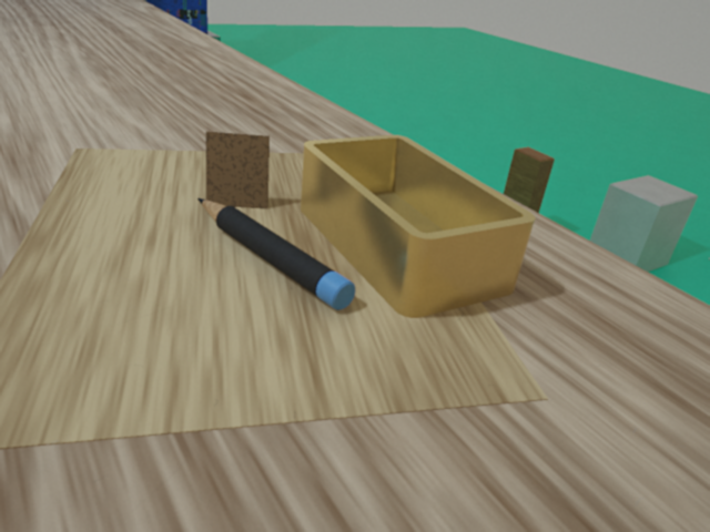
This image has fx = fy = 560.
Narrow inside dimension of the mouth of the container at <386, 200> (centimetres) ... 7.1 cm
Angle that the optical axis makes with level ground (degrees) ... 31 deg
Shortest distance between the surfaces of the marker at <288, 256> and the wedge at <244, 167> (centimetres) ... 1.0 cm
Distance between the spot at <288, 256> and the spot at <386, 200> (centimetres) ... 12.9 cm
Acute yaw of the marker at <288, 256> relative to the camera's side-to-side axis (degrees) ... 46 deg
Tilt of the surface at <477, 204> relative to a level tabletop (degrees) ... 90 deg
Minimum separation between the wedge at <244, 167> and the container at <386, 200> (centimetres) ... 2.4 cm
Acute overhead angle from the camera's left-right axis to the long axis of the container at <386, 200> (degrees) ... 62 deg
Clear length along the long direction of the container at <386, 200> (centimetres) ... 13.8 cm
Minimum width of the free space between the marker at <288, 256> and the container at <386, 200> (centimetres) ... 1.8 cm
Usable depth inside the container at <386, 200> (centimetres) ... 4.3 cm
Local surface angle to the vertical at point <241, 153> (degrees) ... 14 deg
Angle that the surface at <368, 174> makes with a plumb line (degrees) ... 0 deg
